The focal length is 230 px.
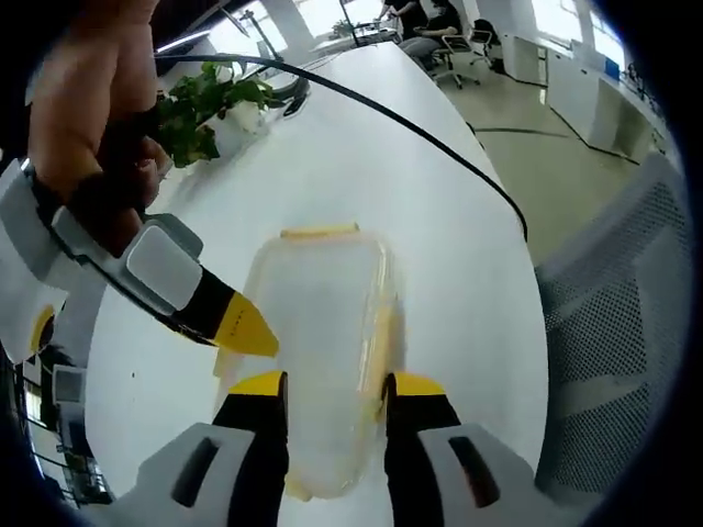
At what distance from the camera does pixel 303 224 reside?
11.18 inches

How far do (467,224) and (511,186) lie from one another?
130.0 cm

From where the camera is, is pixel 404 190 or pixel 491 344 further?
pixel 404 190

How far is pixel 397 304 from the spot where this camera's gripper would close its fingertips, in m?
0.09

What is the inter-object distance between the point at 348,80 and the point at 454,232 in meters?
0.66

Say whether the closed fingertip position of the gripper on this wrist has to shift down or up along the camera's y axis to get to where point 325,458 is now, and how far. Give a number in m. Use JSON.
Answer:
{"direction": "down", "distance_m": 0.109}

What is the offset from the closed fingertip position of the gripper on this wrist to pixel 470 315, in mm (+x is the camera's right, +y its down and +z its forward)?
(105, -9, 48)

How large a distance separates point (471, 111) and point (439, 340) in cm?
224.0

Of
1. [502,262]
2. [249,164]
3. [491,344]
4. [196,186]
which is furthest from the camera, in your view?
[196,186]

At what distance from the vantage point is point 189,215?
1.425 ft

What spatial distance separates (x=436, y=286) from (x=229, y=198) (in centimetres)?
39.3

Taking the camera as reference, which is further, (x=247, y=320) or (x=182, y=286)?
(x=247, y=320)

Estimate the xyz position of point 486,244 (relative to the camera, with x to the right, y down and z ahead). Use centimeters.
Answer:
(13.4, -2.1, 19.6)

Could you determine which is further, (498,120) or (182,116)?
(498,120)

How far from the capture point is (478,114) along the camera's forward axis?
4.871ft

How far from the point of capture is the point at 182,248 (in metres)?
0.07

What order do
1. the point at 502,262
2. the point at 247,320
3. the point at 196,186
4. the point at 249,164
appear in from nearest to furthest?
the point at 247,320 → the point at 502,262 → the point at 249,164 → the point at 196,186

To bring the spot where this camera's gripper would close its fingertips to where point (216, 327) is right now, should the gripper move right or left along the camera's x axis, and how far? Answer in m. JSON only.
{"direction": "left", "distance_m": 0.052}

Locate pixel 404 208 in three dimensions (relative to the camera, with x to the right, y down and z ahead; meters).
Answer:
(0.063, -0.064, 0.247)

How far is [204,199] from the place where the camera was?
0.44 m

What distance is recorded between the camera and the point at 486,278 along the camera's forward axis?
182 millimetres

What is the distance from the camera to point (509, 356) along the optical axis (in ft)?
0.47

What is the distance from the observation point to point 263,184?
14.49 inches

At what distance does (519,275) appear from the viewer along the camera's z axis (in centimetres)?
17.1

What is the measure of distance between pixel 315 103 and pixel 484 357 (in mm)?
653

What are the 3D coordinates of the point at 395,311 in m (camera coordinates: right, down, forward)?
(0.042, 0.039, 0.196)

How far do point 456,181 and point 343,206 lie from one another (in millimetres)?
142
